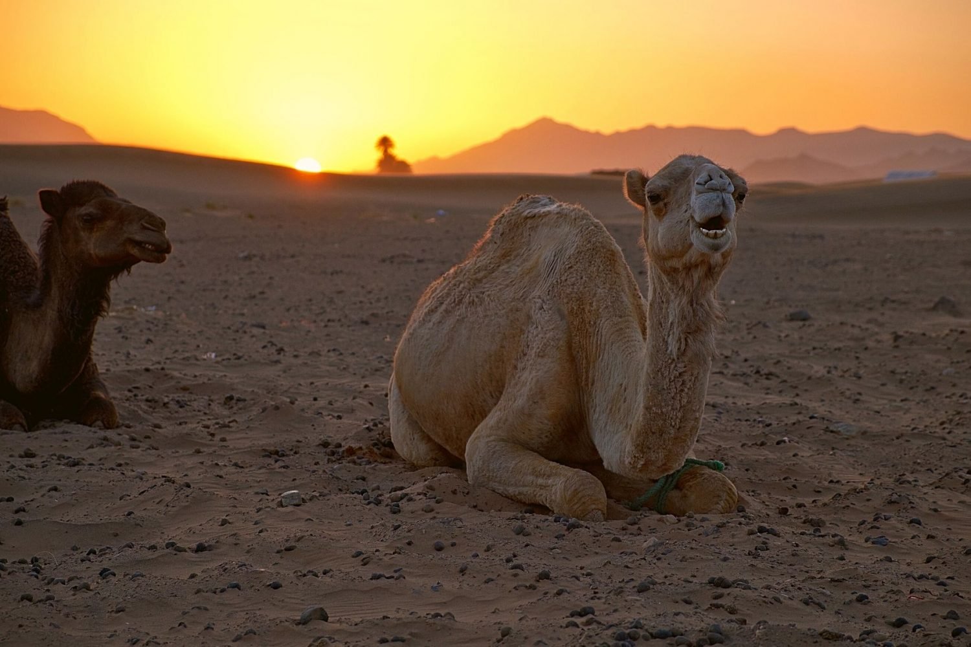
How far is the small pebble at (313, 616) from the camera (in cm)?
396.5
